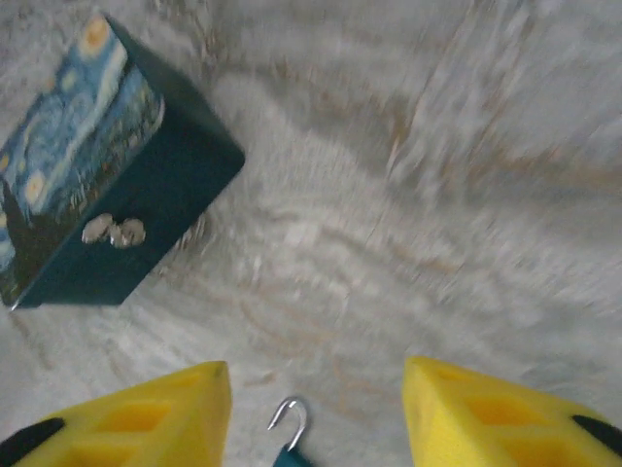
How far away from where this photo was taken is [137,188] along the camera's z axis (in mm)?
227

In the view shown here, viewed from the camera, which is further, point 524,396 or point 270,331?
point 270,331

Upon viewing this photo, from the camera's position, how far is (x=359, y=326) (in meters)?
0.205

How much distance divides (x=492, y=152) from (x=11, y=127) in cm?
54.1

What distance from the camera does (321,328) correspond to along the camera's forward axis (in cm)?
21.6

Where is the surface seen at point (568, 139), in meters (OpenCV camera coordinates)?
(0.119, -0.044, 0.175)

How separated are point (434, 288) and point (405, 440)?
0.075 meters

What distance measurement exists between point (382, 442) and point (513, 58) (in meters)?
0.206

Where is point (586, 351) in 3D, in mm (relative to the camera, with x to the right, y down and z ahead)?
(114, 49, 157)

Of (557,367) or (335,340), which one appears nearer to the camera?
(557,367)

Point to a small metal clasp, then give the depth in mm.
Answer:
(113, 231), 236 mm

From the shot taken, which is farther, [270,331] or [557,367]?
[270,331]

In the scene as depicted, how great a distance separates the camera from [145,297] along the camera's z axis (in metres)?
0.290

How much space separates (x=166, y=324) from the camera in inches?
10.76

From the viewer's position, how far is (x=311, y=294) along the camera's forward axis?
0.730 feet

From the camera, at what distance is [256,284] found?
24.3cm

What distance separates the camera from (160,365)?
269 mm

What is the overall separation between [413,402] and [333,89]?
0.671ft
